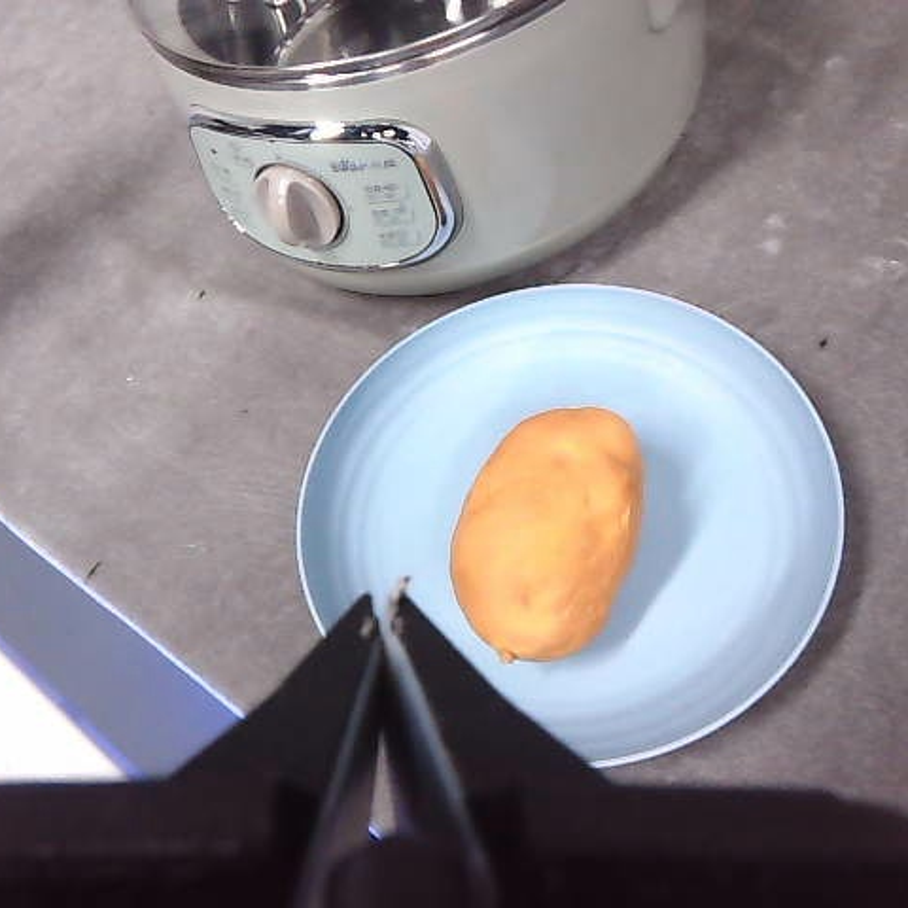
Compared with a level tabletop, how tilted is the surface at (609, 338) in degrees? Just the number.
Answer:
29
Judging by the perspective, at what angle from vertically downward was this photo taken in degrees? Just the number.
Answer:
31
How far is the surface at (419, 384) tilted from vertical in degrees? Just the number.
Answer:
60
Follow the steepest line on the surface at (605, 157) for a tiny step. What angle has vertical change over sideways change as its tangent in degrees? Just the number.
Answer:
87
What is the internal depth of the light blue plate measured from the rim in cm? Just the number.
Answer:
1.8
